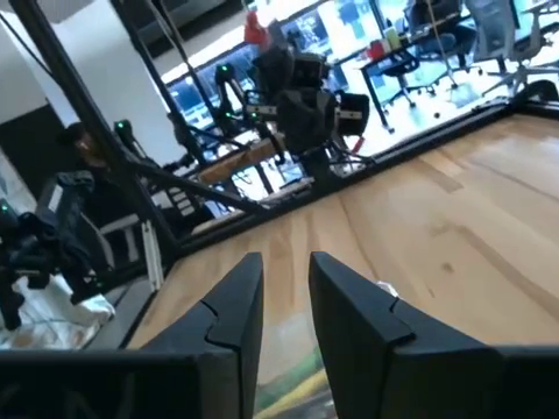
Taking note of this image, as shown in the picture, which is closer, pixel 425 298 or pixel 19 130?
pixel 425 298

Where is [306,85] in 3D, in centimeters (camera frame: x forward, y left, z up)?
(58.3, -4.1, 19.0)

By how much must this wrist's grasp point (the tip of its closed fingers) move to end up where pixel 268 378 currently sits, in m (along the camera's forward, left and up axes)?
(0.262, 0.015, -0.148)

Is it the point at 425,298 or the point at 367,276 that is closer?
the point at 425,298

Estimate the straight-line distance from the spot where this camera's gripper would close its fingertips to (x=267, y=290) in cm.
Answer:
43.3

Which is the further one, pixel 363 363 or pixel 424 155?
pixel 424 155

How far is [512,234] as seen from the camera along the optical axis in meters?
0.408

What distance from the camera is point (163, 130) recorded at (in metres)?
3.206

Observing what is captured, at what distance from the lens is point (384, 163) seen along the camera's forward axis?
0.752 m

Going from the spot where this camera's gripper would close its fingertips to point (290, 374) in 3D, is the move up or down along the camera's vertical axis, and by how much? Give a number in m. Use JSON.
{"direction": "down", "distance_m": 0.140}

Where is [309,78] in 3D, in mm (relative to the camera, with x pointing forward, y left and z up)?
(576, -44, 198)

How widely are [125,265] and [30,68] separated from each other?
8.296 feet

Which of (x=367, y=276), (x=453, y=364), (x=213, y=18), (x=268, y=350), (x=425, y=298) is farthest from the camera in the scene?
(x=213, y=18)

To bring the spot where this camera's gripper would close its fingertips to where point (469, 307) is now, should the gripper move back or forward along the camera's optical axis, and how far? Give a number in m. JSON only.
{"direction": "forward", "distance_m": 0.234}

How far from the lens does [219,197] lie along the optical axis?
2.521 ft

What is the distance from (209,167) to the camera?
190.1cm

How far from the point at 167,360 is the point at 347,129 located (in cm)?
58.6

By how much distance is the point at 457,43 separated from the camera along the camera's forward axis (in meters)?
3.900

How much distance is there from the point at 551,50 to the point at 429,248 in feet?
13.927

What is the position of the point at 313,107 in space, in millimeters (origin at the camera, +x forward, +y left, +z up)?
(554, -49, 148)

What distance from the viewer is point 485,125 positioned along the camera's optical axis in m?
0.732

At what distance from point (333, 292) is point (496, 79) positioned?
4.436m

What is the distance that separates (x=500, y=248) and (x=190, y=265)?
0.547m

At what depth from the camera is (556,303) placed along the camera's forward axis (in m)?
0.309

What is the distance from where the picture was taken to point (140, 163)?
29.61 inches

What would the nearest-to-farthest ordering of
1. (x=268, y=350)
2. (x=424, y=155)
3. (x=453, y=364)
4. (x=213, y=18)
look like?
(x=453, y=364) < (x=268, y=350) < (x=424, y=155) < (x=213, y=18)

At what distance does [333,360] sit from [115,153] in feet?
2.434
